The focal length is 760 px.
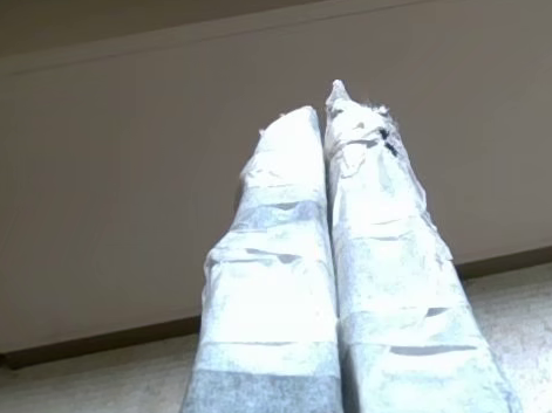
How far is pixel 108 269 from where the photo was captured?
0.681 m

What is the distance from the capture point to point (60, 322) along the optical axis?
0.735 meters

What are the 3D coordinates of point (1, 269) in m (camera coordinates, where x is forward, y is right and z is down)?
(0.655, -0.237, 0.054)

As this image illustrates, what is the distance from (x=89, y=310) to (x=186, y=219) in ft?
0.511

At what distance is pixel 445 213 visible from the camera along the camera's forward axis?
70.9 cm

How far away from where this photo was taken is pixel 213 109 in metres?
0.558

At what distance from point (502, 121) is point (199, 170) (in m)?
0.250

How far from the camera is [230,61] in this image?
0.525 meters

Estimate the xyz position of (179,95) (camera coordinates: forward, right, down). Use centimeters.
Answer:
(54.0, -6.9, -8.0)

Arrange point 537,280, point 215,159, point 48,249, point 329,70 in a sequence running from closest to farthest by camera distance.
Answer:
point 329,70, point 215,159, point 48,249, point 537,280

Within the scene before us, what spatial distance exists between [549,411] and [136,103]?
47.8 cm

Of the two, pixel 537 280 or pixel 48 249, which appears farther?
pixel 537 280

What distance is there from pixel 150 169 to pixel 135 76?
9.3 centimetres

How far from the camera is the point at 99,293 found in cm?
70.7

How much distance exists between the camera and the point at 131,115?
0.548 meters

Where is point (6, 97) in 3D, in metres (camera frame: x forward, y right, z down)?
(0.516, -0.186, -0.075)

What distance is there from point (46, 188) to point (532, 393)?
487mm

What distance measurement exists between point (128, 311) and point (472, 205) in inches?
13.50

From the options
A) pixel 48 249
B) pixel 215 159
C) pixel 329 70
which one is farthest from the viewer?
pixel 48 249

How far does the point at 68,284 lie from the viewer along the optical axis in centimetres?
69.0

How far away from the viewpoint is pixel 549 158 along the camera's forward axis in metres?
0.667
